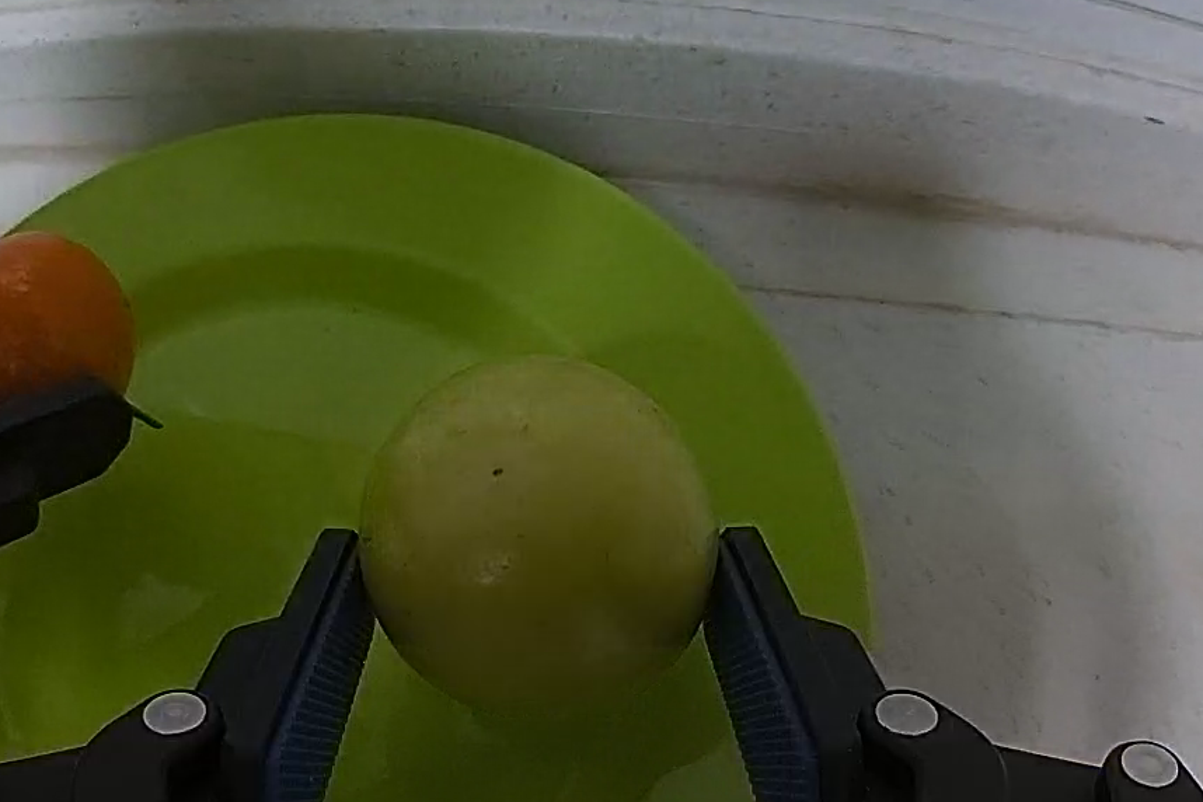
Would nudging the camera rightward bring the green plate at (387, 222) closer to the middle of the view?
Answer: No.
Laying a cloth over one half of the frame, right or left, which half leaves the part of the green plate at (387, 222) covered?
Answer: Left.
